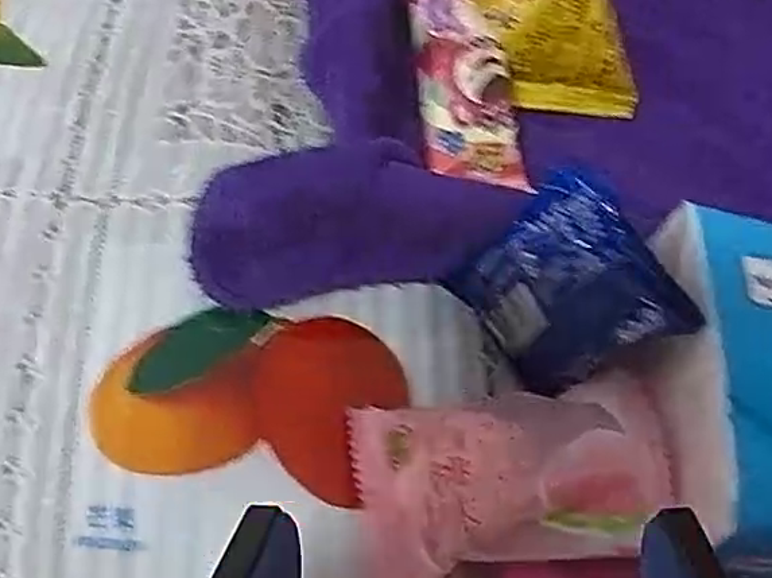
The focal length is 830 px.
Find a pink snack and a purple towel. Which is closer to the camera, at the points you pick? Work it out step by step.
Pink snack: at (518, 477), depth ≈ 18.8 cm
Purple towel: at (756, 34), depth ≈ 35.4 cm
Depths: 18.8 < 35.4
Closer to the camera: pink snack
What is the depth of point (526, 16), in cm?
25.7
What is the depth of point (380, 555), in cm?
18.6
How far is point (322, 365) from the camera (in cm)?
21.3
